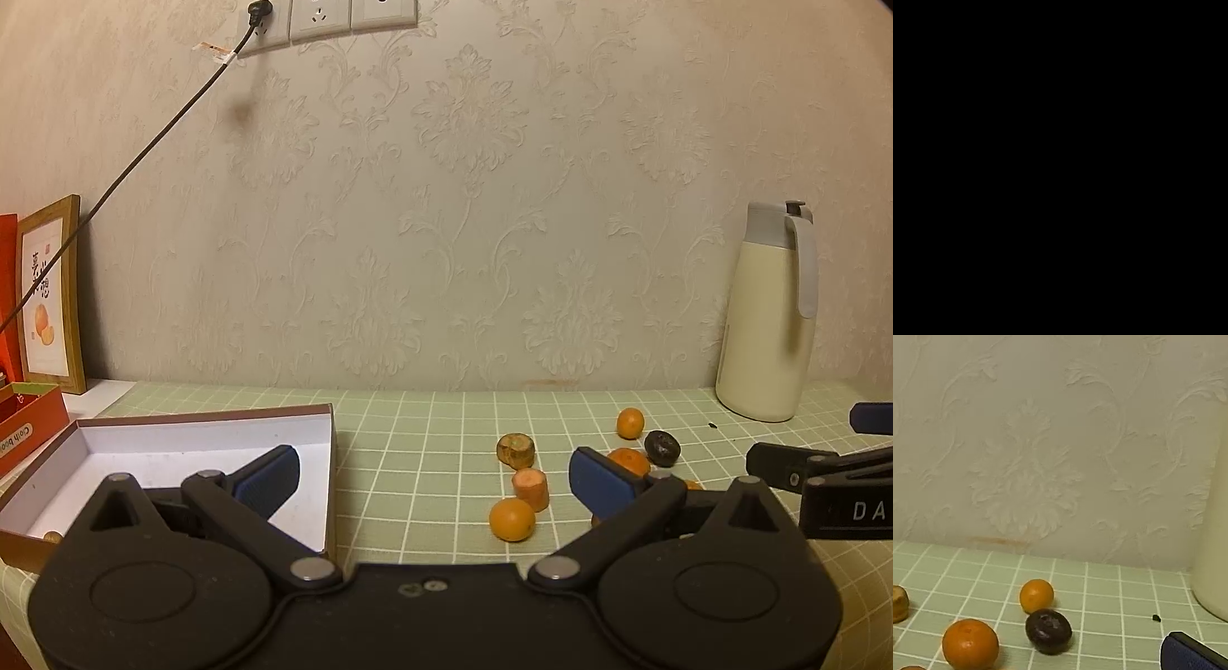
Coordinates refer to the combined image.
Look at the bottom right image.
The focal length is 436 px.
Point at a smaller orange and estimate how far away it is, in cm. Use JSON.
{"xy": [1037, 596], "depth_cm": 40.3}
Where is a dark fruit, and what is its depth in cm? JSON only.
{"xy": [1048, 631], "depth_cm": 35.3}
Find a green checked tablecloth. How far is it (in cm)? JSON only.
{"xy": [1108, 594], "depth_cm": 45.5}
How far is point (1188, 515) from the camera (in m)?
0.51
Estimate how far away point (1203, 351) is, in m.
0.44
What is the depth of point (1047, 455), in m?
0.51
